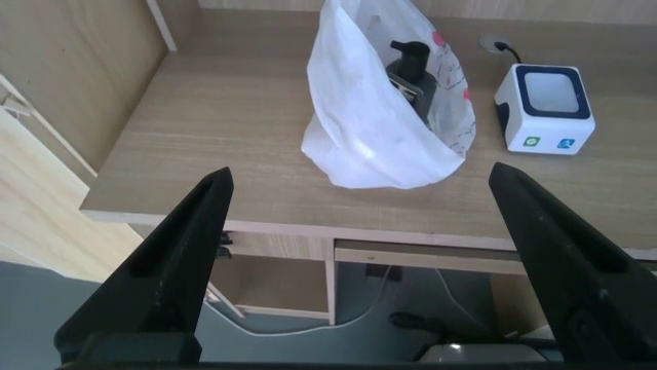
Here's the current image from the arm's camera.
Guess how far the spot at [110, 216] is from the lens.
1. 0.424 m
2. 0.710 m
1.
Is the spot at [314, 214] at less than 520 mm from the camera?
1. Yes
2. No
1.
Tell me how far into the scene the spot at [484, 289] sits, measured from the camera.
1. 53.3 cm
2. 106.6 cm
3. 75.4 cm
2.
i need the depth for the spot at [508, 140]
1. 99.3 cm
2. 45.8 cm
2.
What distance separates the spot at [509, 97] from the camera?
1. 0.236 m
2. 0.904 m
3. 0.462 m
3.
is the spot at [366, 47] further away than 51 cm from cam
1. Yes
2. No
2.
